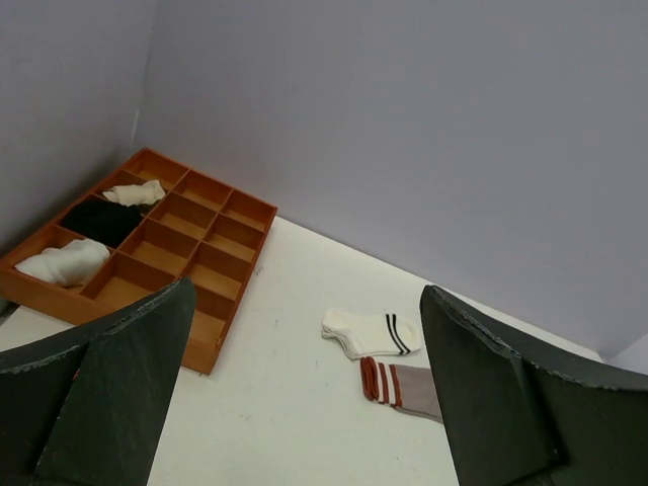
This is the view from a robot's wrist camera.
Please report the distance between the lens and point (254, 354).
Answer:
54.1 centimeters
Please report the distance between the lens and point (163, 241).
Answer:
59.7 centimeters
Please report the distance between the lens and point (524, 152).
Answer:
67.0 centimeters
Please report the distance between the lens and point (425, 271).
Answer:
84.8 centimeters
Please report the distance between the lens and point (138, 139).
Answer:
72.7 centimeters
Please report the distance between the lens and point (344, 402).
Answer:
54.7 centimeters
